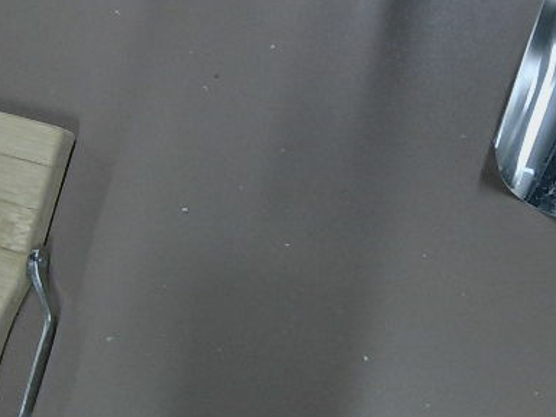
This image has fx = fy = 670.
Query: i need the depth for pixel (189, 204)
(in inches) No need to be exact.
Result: Pixel (189, 204) sits about 14 inches away.
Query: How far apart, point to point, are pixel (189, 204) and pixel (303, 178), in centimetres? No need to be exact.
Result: 6 centimetres
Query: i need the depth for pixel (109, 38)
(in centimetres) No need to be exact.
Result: Approximately 36 centimetres.
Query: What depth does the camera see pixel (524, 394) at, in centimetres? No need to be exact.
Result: The depth is 32 centimetres.
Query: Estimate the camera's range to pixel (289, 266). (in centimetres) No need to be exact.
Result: I'd say 34 centimetres.
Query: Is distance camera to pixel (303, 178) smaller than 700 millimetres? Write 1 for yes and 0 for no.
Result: 1
